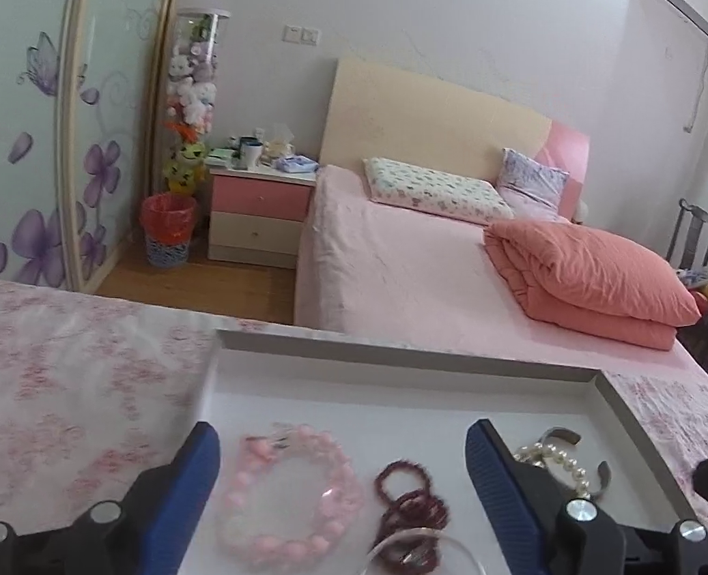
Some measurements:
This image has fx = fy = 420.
What is the Euclidean distance between the spot at pixel 519,81 and the spot at pixel 659,445? In m, please. No need to be exact.
Answer: 2.2
is the spot at pixel 297,37 closer than 1 m to the camera
Write 1 for yes and 0 for no.
Answer: 0
distance camera the spot at pixel 659,445
In m, please. No need to be exact.
Answer: 0.3
Figure out whether the spot at pixel 497,174 or the spot at pixel 9,520 is nearer the camera.
Answer: spot at pixel 9,520
Is the spot at pixel 519,81 out past 4.8 m from the camera? Write 1 for yes and 0 for no.
Answer: 0
I'd like to know which is nearer the camera: the spot at pixel 194,278 or the spot at pixel 451,146.
Answer: spot at pixel 194,278
